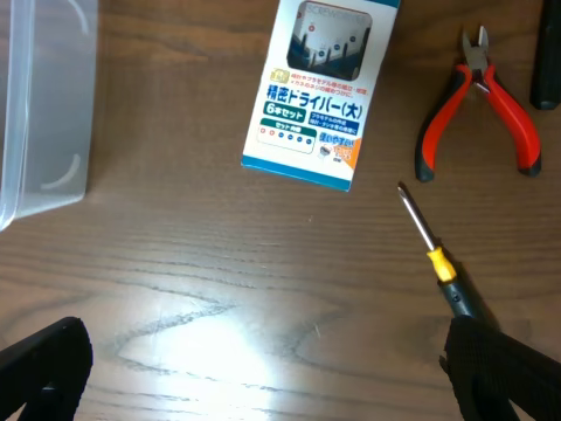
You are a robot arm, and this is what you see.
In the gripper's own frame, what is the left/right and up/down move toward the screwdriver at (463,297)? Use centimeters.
right by 14.1 centimeters / down by 9.5 centimeters

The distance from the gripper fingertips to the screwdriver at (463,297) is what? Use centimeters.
22.2 centimeters

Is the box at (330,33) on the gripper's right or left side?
right

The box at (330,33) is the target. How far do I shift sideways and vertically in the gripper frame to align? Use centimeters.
right by 4.4 centimeters / up by 7.3 centimeters

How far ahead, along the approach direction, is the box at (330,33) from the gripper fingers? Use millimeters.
199 millimeters

